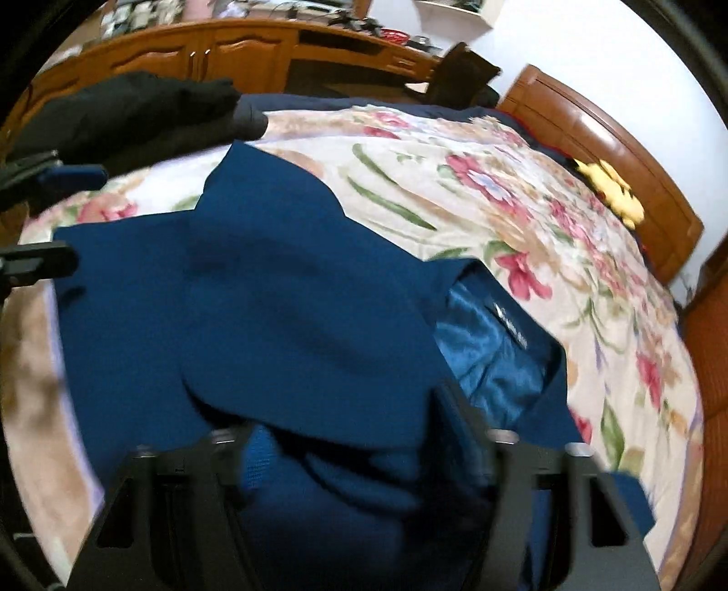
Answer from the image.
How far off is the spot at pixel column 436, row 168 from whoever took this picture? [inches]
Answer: 19.3 inches
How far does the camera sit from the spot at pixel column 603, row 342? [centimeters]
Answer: 34.7 centimeters
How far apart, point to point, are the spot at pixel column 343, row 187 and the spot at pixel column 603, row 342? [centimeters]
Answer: 49.1 centimeters
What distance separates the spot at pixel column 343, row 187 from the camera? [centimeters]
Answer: 36.6 centimeters
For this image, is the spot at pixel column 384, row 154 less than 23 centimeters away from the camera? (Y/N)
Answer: N
